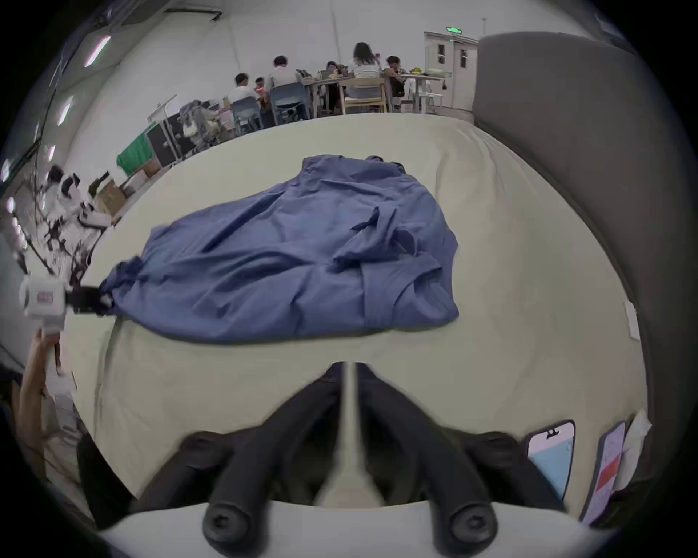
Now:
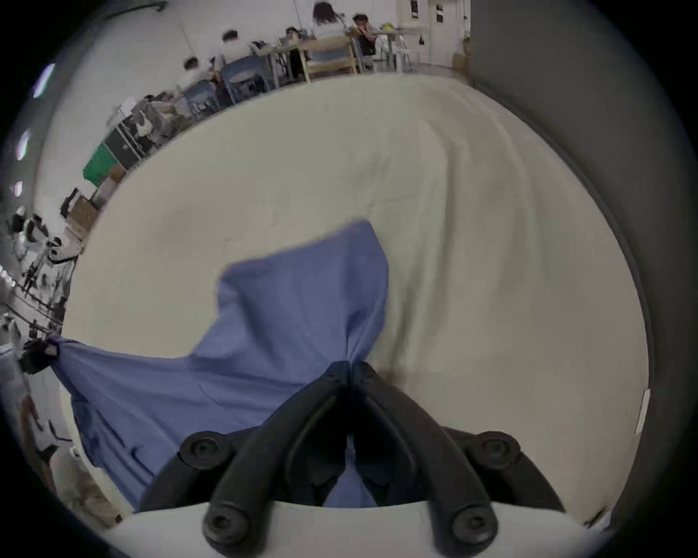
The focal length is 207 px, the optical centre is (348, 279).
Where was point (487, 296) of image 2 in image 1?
[463, 203]
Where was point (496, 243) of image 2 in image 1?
[470, 186]
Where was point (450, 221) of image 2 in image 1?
[443, 176]
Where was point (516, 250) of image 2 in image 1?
[482, 190]
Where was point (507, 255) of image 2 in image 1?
[476, 191]
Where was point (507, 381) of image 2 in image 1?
[482, 237]
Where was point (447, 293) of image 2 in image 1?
[441, 199]
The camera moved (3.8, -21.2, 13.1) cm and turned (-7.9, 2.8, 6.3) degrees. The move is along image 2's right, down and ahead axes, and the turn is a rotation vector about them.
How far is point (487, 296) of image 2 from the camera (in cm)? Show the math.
Same point in image 1: (463, 203)
Lens distortion: too large to triangulate
Depth by eye ≈ 16.7 cm
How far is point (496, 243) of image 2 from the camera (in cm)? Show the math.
Same point in image 1: (470, 186)
Lens distortion: too large to triangulate
Depth by eye ≈ 18.6 cm
